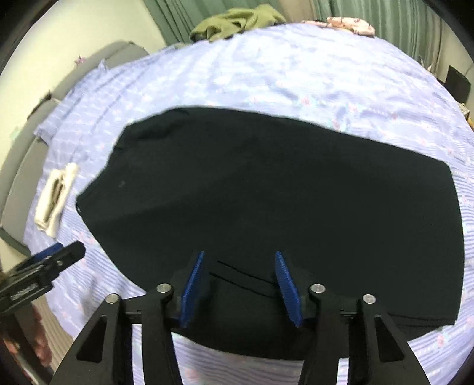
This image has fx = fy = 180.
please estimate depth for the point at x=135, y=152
28.6 centimetres.

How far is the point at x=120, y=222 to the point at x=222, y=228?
15.9 centimetres.

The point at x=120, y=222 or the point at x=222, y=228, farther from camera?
The point at x=120, y=222.

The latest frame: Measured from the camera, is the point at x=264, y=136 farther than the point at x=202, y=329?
Yep.

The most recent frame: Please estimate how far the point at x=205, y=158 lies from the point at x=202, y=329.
19.4 centimetres.

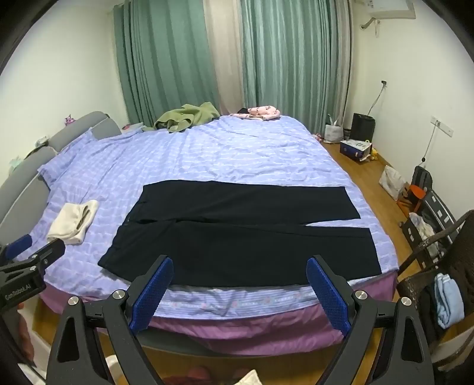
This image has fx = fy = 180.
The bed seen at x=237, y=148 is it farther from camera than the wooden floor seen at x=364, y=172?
Nope.

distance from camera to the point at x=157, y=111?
218.0 centimetres.

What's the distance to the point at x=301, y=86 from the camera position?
198.4 centimetres.

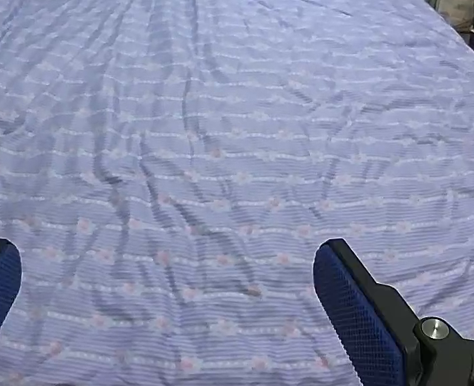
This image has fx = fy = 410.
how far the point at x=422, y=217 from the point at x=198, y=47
60.4 centimetres.

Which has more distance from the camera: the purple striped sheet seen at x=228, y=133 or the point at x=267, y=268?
The purple striped sheet seen at x=228, y=133.

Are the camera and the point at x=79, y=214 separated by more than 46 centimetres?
Yep.

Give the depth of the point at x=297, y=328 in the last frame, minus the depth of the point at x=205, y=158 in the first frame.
28.6 centimetres.

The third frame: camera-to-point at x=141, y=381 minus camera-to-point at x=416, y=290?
-9.7 centimetres.

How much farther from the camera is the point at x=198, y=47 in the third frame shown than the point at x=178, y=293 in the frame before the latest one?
46.1 centimetres.

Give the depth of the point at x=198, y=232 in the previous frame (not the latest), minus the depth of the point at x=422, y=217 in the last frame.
-10.0 centimetres.

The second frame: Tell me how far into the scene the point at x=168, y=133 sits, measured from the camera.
138.0 centimetres.

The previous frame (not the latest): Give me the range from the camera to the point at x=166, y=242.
52.2 centimetres.

